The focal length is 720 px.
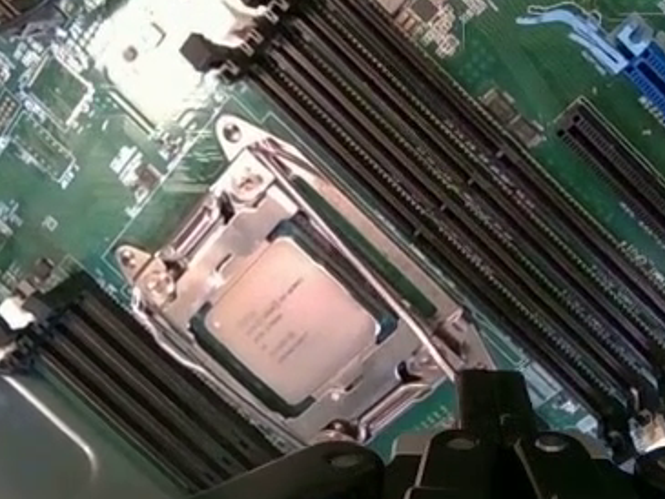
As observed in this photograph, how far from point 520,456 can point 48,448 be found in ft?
0.603

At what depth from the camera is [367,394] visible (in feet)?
0.680

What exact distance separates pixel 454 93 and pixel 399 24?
0.070ft

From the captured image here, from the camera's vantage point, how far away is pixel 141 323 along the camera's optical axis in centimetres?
23.4

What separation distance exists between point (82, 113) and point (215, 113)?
0.042 meters

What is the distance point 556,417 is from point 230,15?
13.6cm

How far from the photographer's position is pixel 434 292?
0.194 metres

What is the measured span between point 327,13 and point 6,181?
0.386 feet

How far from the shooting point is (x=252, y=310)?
0.208m

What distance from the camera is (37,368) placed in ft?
0.837

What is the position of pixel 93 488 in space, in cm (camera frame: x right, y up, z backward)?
(-7.6, -7.7, -24.7)

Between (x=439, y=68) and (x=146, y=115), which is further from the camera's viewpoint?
(x=146, y=115)

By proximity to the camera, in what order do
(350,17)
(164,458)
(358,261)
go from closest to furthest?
(350,17)
(358,261)
(164,458)

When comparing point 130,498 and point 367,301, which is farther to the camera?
point 130,498

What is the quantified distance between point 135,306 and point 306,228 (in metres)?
0.066

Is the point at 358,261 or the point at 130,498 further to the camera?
the point at 130,498

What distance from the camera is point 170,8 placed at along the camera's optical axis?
0.189 m

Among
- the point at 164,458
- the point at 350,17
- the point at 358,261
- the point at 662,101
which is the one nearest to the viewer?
the point at 662,101

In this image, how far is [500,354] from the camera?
0.196m

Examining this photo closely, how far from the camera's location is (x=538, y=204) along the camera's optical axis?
0.561 ft

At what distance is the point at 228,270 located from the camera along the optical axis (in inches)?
8.13

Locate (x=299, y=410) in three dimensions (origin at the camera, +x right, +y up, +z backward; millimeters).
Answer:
(-9, -48, -219)

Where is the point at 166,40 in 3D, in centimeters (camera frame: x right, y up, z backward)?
(-4.3, 5.5, -19.3)
